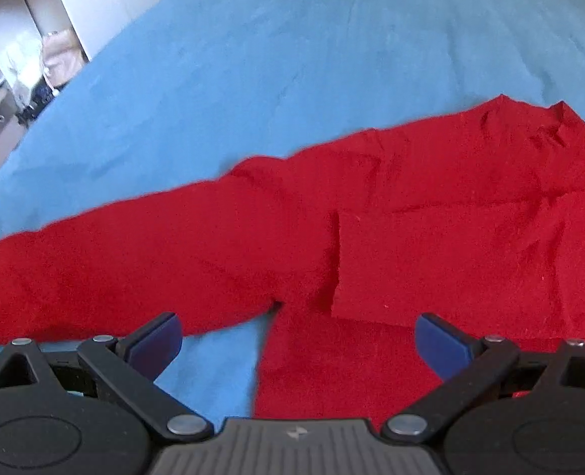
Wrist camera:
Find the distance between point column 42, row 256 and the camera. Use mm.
Approximately 280 mm.

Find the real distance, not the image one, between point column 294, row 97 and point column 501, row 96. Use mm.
Approximately 233 mm.

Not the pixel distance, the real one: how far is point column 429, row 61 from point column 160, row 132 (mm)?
About 341 mm.

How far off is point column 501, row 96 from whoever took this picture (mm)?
It's about 347 mm away.

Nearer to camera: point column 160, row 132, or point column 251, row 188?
Point column 251, row 188, by the look of it.

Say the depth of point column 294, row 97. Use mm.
Depth: 394 mm.

